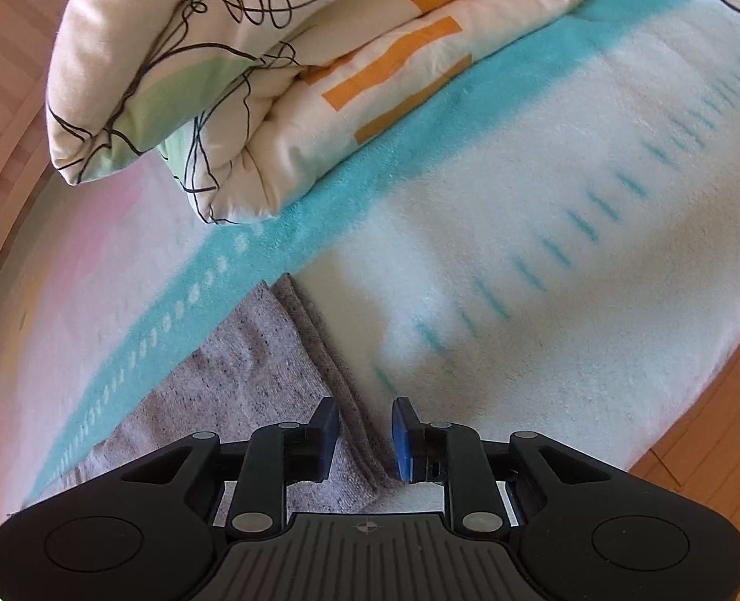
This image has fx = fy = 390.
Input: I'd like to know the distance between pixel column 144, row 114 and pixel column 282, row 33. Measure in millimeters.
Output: I'd say 81 mm.
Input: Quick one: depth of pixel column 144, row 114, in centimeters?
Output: Somewhere near 15 cm.
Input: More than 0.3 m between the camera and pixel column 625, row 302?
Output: no
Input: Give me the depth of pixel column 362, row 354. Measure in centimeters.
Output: Close to 20 cm.
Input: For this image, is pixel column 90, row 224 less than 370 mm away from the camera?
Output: no
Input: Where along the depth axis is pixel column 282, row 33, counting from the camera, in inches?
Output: It's about 7 in away.
